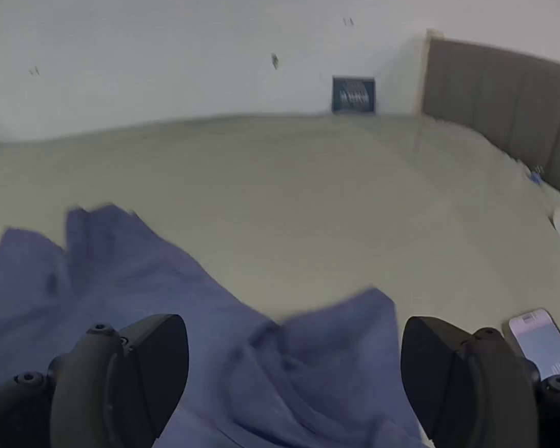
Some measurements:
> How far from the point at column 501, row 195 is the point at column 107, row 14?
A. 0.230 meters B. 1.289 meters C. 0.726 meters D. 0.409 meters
B. 1.289 meters
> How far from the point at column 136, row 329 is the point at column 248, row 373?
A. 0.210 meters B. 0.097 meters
A. 0.210 meters
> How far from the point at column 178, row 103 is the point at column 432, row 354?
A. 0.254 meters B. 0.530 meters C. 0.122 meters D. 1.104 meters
D. 1.104 meters
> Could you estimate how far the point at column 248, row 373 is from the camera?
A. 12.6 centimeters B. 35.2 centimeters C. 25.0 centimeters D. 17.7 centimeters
C. 25.0 centimeters
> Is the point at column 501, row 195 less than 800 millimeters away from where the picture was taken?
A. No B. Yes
B. Yes
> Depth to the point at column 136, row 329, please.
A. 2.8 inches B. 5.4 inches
A. 2.8 inches
